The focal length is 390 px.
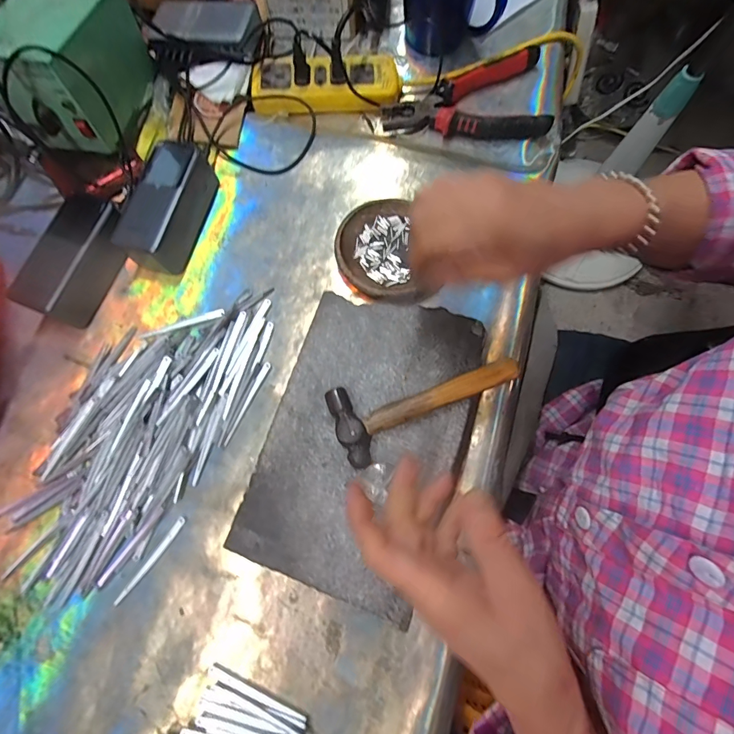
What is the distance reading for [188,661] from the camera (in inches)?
13.20

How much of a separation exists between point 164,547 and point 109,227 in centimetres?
32.8

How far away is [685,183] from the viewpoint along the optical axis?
282 mm

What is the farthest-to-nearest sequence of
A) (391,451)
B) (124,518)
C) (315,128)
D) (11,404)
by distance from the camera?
1. (315,128)
2. (11,404)
3. (124,518)
4. (391,451)

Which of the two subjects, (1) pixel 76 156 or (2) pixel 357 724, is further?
(1) pixel 76 156

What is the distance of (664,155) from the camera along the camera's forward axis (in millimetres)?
1060

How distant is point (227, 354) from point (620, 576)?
36.4cm

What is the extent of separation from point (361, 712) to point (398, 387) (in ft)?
0.880

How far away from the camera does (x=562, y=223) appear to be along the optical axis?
25.0 centimetres

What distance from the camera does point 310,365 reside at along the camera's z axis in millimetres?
339

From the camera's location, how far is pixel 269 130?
18.60 inches

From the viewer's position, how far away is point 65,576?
0.352 metres

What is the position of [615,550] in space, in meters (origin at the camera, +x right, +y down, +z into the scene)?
(0.158, 0.117, 0.248)

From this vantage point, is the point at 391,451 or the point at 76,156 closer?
the point at 391,451

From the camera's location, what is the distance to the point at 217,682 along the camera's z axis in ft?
1.076

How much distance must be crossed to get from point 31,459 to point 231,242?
29.3 centimetres

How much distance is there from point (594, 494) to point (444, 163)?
37.7 cm

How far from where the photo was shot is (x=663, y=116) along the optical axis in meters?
0.682

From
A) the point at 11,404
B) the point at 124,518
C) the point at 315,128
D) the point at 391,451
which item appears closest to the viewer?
the point at 391,451

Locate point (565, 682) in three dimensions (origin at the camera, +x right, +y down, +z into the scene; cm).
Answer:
(9.9, 15.7, 19.4)

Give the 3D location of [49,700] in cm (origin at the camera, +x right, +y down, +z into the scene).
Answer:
(-27.0, 28.3, 33.2)

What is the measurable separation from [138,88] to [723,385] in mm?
638
